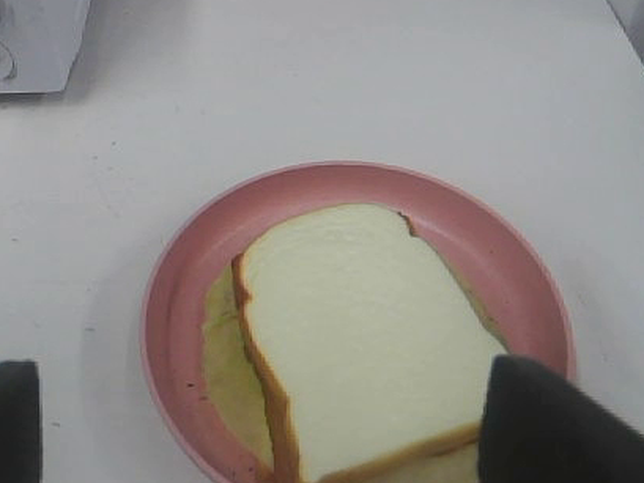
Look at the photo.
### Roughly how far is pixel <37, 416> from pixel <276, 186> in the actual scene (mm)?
Estimated: 342 millimetres.

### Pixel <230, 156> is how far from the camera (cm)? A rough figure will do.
Roughly 50 centimetres from the viewpoint.

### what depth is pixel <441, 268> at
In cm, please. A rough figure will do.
Roughly 39 centimetres.

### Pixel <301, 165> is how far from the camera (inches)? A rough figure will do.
18 inches or so.

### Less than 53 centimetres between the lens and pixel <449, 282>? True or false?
true

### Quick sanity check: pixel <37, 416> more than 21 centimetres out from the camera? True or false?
false

